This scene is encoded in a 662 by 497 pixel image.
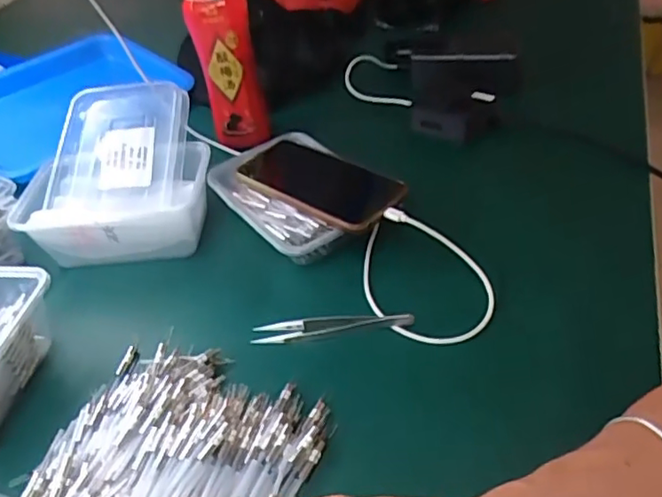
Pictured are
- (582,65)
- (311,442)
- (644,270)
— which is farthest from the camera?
(582,65)

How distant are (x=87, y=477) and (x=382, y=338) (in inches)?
8.80

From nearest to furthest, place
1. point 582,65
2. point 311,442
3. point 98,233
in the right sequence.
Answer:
1. point 311,442
2. point 98,233
3. point 582,65

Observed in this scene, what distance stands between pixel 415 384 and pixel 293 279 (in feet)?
0.58

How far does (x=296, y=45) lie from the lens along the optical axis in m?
0.92

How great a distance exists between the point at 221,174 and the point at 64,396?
262mm

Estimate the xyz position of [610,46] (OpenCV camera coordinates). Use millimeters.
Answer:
(619, -448, 1338)

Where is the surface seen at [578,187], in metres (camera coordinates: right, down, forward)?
(0.286, -0.070, 0.699)

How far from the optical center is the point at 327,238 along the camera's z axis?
0.52 metres

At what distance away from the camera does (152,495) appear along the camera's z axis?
1.199 ft

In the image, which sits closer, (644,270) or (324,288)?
(324,288)

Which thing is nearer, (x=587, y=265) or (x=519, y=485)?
(x=519, y=485)

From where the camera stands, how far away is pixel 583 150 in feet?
2.28

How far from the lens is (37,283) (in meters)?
0.47

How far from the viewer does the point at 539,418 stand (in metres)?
0.43

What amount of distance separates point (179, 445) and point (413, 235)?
252mm

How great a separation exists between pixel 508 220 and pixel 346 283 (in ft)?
0.88

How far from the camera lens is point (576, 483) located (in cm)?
29.6

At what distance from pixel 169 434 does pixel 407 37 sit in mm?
688

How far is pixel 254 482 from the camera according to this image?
0.37 meters

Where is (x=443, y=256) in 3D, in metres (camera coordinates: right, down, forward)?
(0.095, 0.007, 0.511)

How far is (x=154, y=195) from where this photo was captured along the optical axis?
23.71 inches
